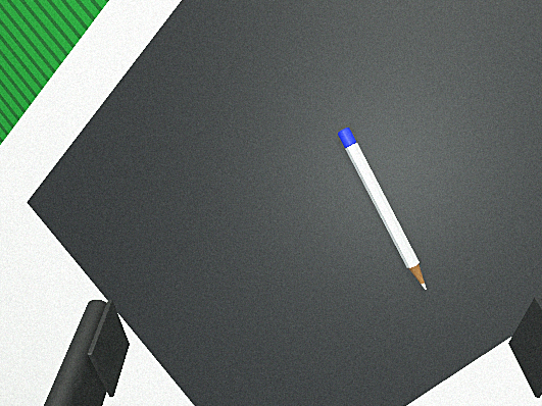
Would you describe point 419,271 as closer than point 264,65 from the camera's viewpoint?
Yes

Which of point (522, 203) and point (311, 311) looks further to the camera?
point (311, 311)

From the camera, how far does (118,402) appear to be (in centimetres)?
45.5

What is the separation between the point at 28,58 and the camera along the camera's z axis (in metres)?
1.568

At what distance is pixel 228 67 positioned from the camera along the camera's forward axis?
1.222 ft

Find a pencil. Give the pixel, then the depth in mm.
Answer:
(381, 203), 340 mm

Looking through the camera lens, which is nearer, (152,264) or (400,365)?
(400,365)

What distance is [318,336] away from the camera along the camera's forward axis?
38.0cm

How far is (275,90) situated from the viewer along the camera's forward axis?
363 mm

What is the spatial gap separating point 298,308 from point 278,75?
8.16 inches

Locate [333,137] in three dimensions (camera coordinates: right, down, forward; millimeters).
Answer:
(52, -55, 354)

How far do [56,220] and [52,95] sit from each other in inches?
5.18

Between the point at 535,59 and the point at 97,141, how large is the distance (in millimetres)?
385

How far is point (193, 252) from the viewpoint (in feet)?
1.330

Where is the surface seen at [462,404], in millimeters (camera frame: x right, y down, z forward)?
(160, 168, 352)

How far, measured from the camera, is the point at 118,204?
0.423m

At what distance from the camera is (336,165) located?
1.169ft

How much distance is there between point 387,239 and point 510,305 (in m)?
0.106
